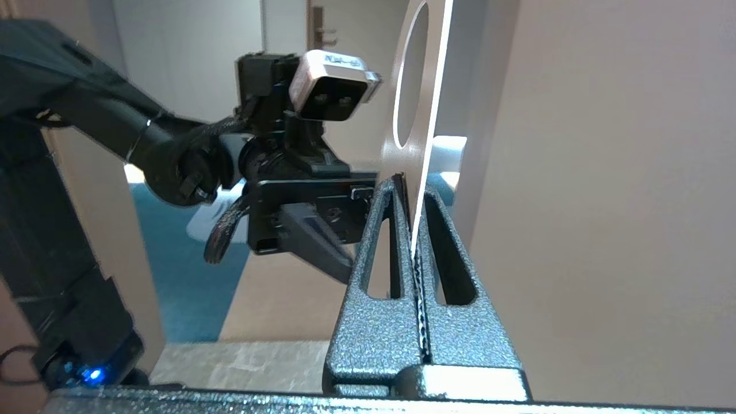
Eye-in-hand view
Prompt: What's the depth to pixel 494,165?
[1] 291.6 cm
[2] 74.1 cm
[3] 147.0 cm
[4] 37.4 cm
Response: [2]

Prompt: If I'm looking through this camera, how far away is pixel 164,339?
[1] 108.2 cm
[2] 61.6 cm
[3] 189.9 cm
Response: [1]

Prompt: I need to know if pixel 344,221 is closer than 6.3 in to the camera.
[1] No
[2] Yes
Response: [1]

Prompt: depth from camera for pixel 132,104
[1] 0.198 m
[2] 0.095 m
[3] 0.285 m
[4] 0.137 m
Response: [3]

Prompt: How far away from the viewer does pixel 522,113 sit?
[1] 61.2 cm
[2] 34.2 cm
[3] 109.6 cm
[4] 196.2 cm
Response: [1]

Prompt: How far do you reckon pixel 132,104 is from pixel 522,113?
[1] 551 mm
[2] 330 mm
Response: [1]

